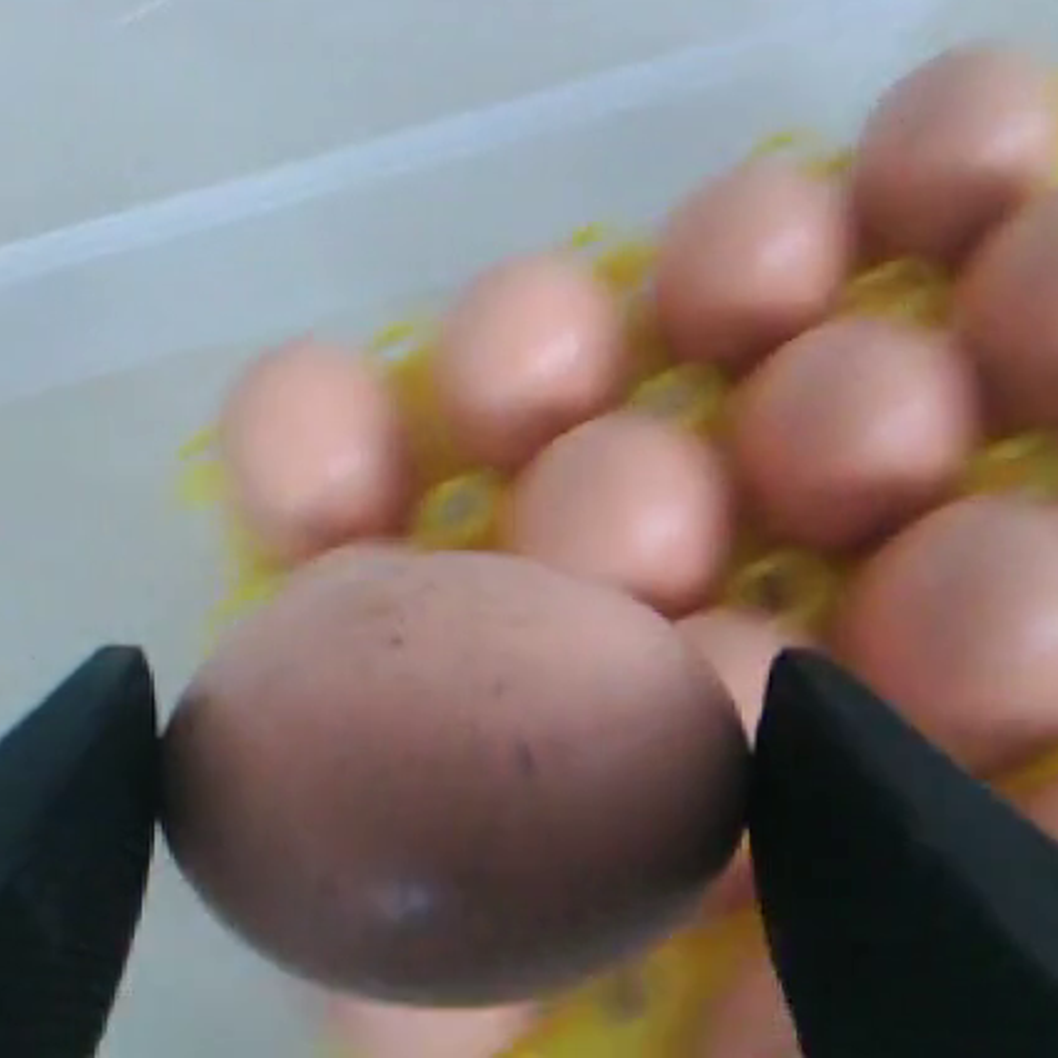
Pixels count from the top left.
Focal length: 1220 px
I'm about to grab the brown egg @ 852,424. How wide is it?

5 centimeters

